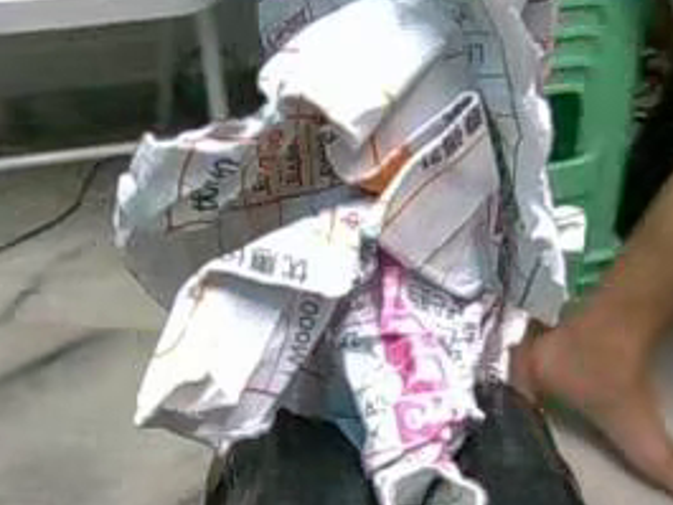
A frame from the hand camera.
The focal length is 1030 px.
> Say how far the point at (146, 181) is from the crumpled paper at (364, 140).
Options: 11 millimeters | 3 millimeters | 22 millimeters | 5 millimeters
22 millimeters
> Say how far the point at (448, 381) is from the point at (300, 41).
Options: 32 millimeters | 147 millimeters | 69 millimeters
32 millimeters
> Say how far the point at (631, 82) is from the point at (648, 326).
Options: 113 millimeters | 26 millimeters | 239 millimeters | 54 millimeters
239 millimeters
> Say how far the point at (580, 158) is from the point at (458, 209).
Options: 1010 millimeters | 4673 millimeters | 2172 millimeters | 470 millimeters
1010 millimeters
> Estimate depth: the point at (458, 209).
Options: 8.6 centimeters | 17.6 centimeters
8.6 centimeters
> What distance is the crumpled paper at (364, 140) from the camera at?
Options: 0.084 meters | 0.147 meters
0.084 meters
